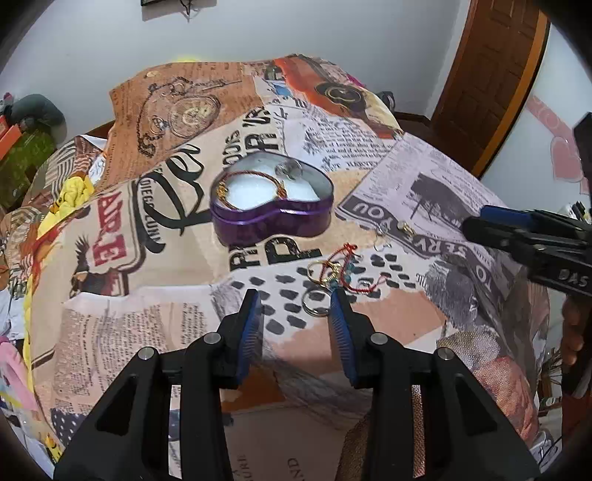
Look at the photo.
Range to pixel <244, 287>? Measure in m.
0.146 m
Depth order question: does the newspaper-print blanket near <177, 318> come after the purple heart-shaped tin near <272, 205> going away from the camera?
No
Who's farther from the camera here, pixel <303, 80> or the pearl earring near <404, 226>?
Pixel <303, 80>
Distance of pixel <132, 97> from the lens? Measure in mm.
371 mm
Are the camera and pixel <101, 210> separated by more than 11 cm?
Yes
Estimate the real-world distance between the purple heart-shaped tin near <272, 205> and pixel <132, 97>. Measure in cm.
54.9 cm
